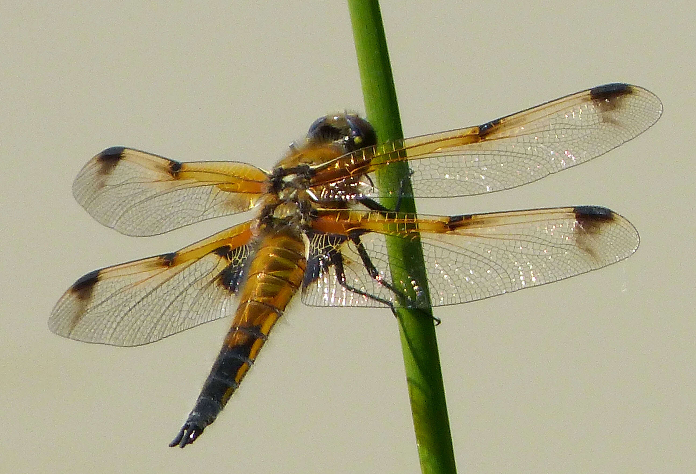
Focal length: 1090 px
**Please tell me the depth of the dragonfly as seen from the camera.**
11.4 cm

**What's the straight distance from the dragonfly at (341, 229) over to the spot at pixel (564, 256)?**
2.4 cm

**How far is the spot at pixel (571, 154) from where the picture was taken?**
10.6 cm

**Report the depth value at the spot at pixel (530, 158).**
10.8 cm

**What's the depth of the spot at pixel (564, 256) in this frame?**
10.4 cm

